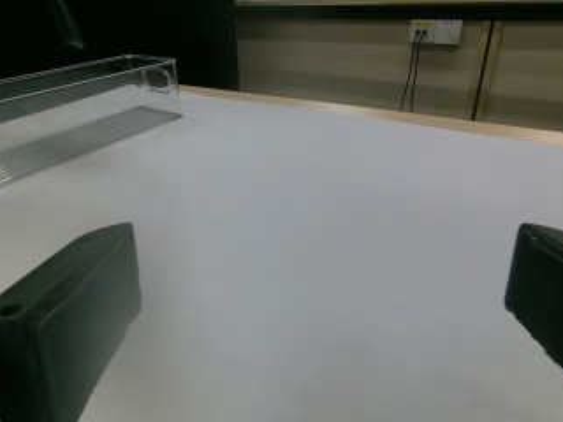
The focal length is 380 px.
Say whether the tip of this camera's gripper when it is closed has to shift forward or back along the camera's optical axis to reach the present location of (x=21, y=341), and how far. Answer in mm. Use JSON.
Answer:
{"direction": "back", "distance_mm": 57}

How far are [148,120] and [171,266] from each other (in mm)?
283

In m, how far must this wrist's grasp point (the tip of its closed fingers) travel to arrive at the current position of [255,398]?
0.096

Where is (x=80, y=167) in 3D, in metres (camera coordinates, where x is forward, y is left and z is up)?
(0.386, 0.203, 0.043)

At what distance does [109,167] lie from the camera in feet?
1.256

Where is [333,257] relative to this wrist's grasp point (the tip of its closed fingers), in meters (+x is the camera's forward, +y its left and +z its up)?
(0.133, -0.023, -0.023)

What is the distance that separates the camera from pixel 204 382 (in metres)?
0.174

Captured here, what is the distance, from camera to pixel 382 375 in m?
0.172

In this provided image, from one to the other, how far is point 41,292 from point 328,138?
0.378 m

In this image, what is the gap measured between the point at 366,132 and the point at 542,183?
0.178 m

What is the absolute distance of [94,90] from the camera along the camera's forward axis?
402 mm

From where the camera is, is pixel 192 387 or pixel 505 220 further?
pixel 505 220

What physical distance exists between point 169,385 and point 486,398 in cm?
13.8

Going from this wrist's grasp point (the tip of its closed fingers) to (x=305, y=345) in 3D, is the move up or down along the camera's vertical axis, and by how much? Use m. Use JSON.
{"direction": "down", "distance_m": 0.060}

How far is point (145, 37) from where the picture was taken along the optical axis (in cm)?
119.3

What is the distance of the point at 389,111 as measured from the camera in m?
0.540

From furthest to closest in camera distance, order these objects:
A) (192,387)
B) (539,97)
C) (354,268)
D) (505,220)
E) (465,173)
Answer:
(539,97) > (465,173) > (505,220) > (354,268) > (192,387)

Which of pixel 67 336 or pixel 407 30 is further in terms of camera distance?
pixel 407 30

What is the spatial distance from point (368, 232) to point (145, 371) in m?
0.163

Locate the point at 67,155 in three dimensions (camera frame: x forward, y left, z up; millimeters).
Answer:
(401, 224, 58)

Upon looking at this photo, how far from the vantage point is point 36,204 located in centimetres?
32.6

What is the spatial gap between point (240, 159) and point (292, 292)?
0.199 metres

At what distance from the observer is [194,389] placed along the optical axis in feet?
0.564

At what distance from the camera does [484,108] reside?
142.3cm

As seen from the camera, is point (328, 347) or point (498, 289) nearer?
point (328, 347)

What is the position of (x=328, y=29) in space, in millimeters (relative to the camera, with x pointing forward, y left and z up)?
(1548, -191, 741)

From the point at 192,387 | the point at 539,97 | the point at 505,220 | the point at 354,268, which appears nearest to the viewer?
the point at 192,387
